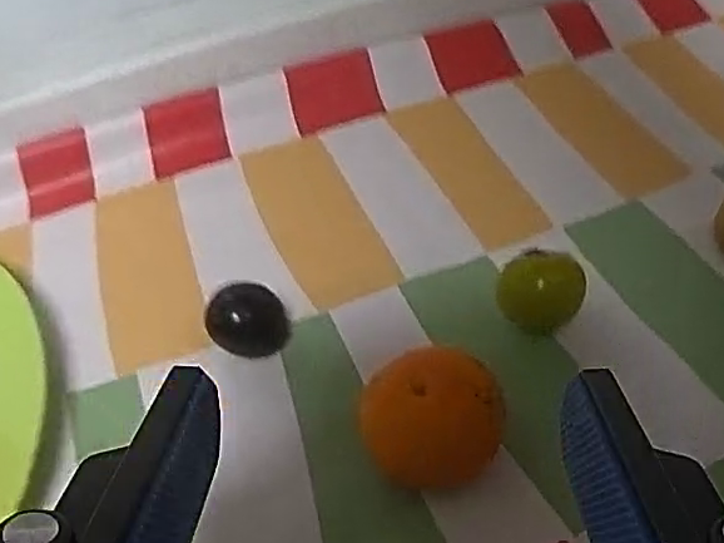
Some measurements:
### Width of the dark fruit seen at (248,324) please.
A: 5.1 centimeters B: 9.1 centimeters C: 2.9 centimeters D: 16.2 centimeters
C

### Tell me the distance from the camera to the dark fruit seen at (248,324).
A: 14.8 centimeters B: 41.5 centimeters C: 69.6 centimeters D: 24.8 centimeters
D

